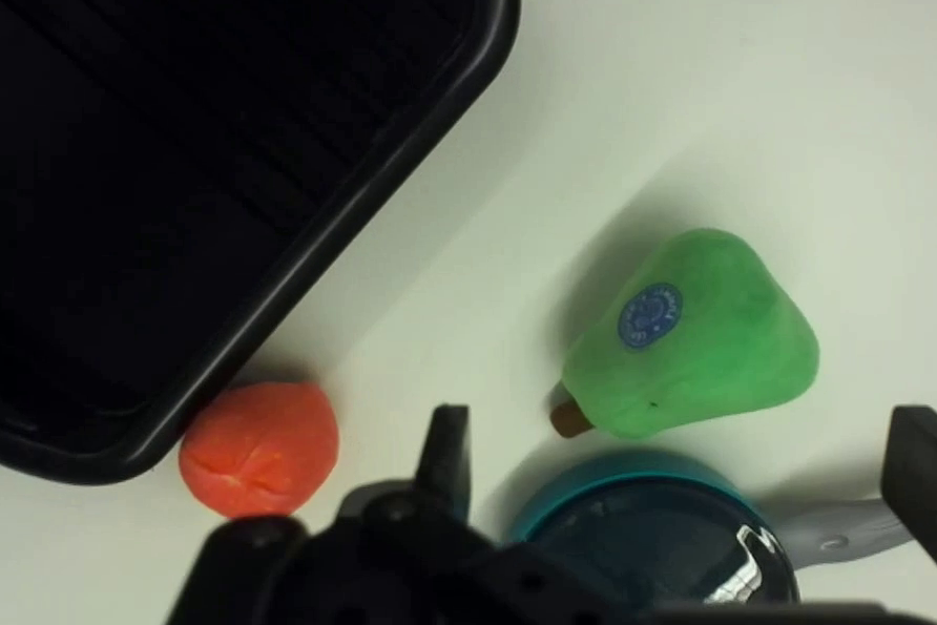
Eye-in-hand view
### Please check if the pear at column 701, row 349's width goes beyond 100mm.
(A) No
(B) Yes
(A) No

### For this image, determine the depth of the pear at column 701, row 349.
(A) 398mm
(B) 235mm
(B) 235mm

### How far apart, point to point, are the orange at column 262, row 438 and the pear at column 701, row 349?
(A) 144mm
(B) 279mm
(A) 144mm

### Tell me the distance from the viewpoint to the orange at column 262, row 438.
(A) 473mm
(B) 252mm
(B) 252mm

